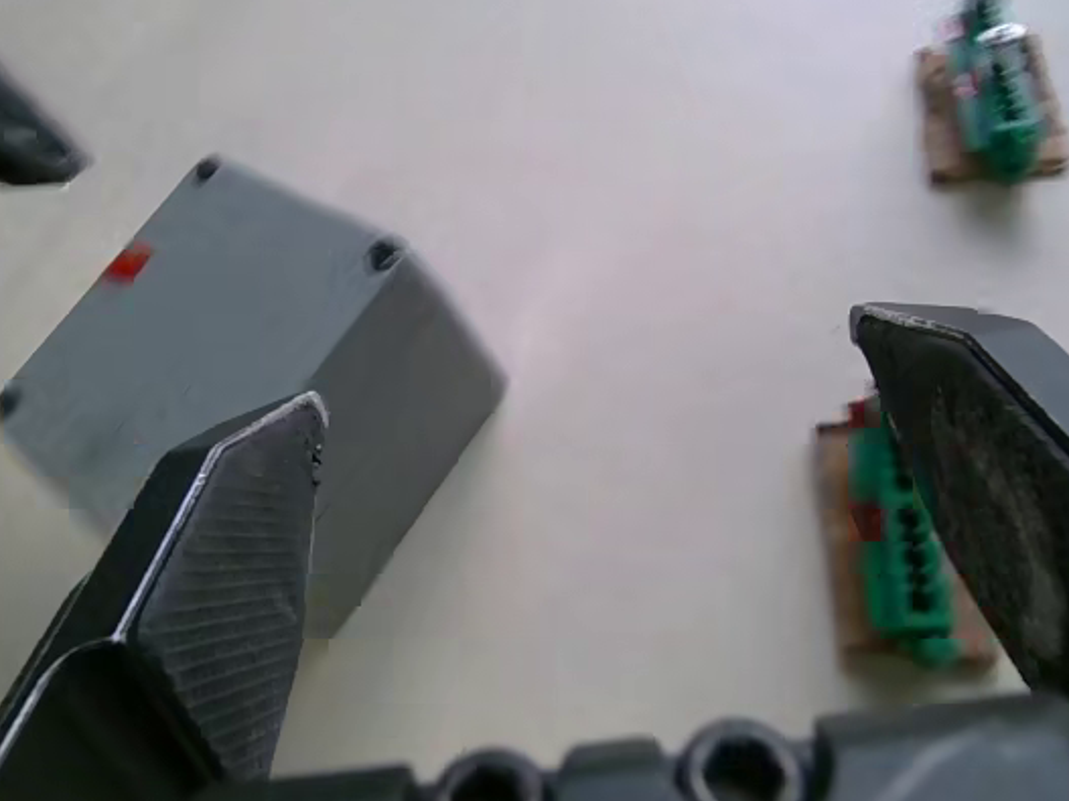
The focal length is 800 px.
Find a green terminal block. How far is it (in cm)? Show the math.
Location: (999, 108)
Endpoints: (952, 84), (1030, 68)
Span in pixels = sqrt((1030 - 952)^2 + (84 - 68)^2) = 80 px
Actual span: about 1.7 cm
Depth = focal length * actual span / span in pixels = 800 * 1.7 / 80 = 17.0 cm
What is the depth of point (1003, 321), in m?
0.080
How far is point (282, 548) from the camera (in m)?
0.084
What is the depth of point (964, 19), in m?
0.181
